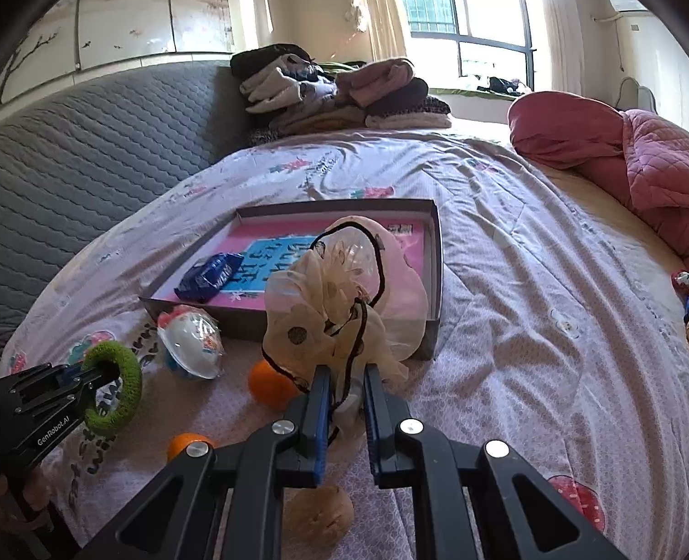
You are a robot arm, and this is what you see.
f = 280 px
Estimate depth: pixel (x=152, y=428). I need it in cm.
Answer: Roughly 16cm.
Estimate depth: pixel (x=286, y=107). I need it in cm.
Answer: Roughly 117cm.
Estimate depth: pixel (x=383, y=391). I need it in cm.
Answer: Roughly 9cm.
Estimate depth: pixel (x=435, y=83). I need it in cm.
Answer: Roughly 228cm.
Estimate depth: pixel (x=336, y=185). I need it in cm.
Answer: Roughly 50cm.
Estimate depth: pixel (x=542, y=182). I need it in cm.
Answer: Roughly 39cm.
